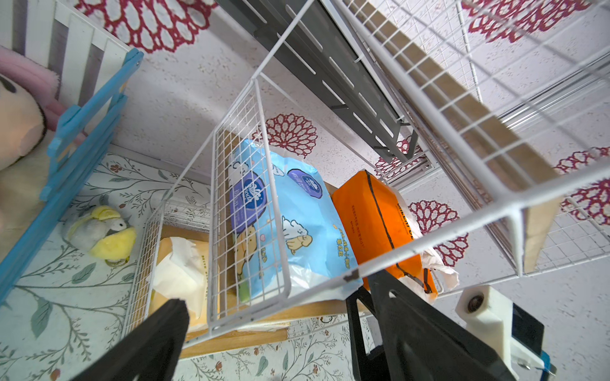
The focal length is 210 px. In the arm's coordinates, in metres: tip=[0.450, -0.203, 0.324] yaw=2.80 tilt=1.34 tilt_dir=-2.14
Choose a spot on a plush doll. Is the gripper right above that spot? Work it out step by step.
Plush doll: pixel (96, 232)
Going straight down, the gripper lands at: (290, 309)
Error right in the image ≈ -0.092 m
Error up in the image ≈ 0.123 m
Image right, in the arm's axes = (cos(yaw), sin(yaw)) = (cos(2.80), sin(2.80)) = (-0.942, 0.335)
Image up, in the arm's axes = (-sin(yaw), cos(yaw)) = (-0.335, -0.942)
Move = error right × image right + error up × image up = -0.092 × (-0.942, 0.335) + 0.123 × (-0.335, -0.942) = (0.045, -0.147) m
Goal = tip + move = (0.450, -0.203) + (0.045, -0.147) = (0.495, -0.350) m
Length of the move = √(0.045² + (-0.147)²) = 0.154 m
Lined up (within 0.02 m)? 0.154 ≥ 0.02, so no
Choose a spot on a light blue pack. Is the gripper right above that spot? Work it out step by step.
Light blue pack: pixel (318, 249)
Going straight down, the gripper lands at: (290, 309)
Error right in the image ≈ 0.048 m
Error up in the image ≈ 0.054 m
Image right, in the arm's axes = (cos(yaw), sin(yaw)) = (cos(2.80), sin(2.80)) = (-0.942, 0.335)
Image up, in the arm's axes = (-sin(yaw), cos(yaw)) = (-0.335, -0.942)
Move = error right × image right + error up × image up = 0.048 × (-0.942, 0.335) + 0.054 × (-0.335, -0.942) = (-0.063, -0.035) m
Goal = tip + move = (0.450, -0.203) + (-0.063, -0.035) = (0.387, -0.238) m
Length of the move = √((-0.063)² + (-0.035)²) = 0.072 m
Lined up (within 0.02 m)? 0.072 ≥ 0.02, so no
